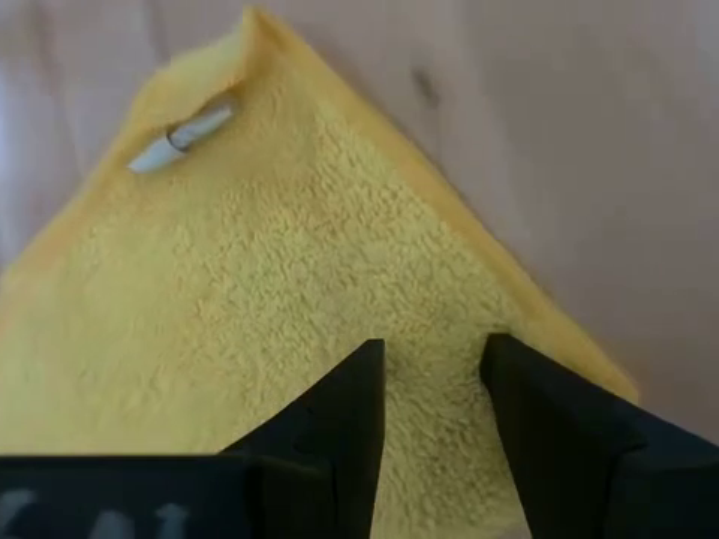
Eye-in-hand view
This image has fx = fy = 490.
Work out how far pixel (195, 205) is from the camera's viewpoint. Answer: 13.4 cm.
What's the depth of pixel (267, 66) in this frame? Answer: 12.4 cm.
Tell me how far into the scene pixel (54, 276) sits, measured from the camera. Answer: 15.6 cm.
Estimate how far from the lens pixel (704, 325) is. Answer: 8.6 cm.
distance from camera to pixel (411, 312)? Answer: 11.0 cm.
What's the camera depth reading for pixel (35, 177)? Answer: 16.2 cm.
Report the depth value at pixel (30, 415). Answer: 16.0 cm.
